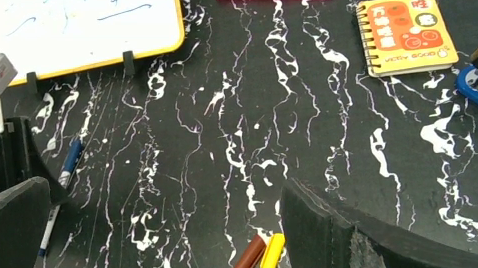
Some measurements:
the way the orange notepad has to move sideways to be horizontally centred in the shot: left.
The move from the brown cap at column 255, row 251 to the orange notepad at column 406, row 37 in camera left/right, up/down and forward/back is 0.172 m right, 0.211 m up and 0.056 m forward.
